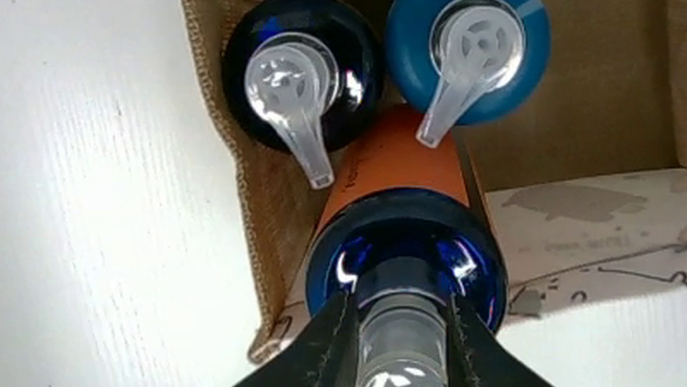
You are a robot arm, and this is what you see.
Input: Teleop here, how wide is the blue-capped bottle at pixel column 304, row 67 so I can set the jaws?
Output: 5.4 cm
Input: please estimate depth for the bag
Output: 36.4 cm
